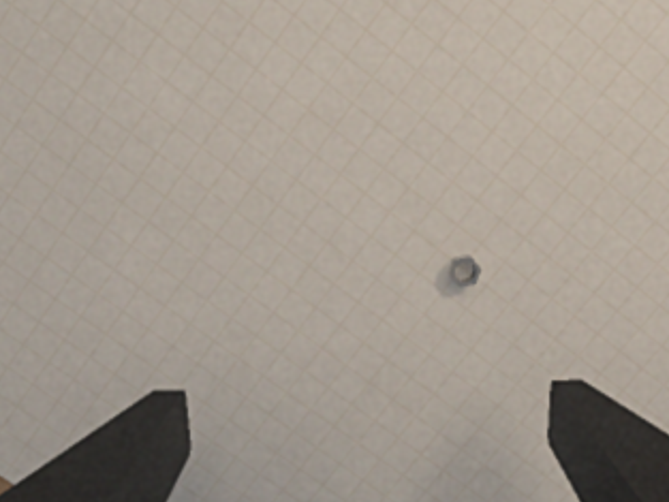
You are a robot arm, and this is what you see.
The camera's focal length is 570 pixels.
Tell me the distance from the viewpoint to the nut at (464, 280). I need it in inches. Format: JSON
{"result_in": 7.5}
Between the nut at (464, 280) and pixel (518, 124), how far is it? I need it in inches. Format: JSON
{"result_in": 2.2}
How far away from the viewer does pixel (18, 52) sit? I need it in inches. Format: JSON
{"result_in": 7.7}
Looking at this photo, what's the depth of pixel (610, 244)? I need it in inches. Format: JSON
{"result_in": 7.4}
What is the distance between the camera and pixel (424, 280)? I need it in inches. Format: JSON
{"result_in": 7.7}
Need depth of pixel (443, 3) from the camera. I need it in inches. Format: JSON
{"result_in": 7.1}
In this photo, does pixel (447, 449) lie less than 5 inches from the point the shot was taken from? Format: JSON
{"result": false}
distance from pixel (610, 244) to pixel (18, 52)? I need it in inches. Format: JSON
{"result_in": 8.1}
